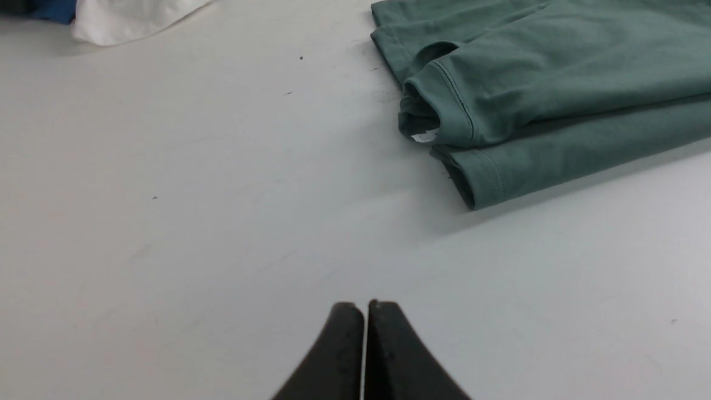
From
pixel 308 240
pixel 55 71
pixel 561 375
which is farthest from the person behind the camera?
pixel 55 71

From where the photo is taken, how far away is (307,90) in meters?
0.474

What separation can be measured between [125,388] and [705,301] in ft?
1.150

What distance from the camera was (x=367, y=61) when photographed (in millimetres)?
488

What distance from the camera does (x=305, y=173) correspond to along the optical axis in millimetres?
418

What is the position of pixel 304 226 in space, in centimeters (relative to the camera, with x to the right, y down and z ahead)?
(-3.6, 1.9, 38.9)

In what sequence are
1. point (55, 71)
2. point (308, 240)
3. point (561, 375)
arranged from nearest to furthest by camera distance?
point (561, 375) < point (308, 240) < point (55, 71)

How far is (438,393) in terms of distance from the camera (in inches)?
3.13

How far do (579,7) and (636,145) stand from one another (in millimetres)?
159

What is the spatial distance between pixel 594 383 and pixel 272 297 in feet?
0.646

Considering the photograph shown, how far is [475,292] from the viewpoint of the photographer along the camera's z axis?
0.346 metres

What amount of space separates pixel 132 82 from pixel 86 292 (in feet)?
0.702

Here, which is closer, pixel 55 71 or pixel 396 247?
pixel 396 247

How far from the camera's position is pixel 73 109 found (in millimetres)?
490

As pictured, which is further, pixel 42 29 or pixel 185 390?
pixel 42 29

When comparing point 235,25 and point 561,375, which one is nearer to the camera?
point 561,375

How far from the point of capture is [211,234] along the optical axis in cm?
39.4

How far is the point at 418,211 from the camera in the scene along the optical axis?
38.6 cm

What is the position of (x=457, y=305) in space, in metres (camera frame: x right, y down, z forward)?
(0.063, 0.065, 0.342)

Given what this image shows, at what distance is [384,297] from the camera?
0.350 meters

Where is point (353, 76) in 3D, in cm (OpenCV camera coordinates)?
(-0.2, -10.7, 47.8)

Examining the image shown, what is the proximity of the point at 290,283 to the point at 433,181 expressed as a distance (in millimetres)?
127

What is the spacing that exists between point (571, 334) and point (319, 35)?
0.343 metres
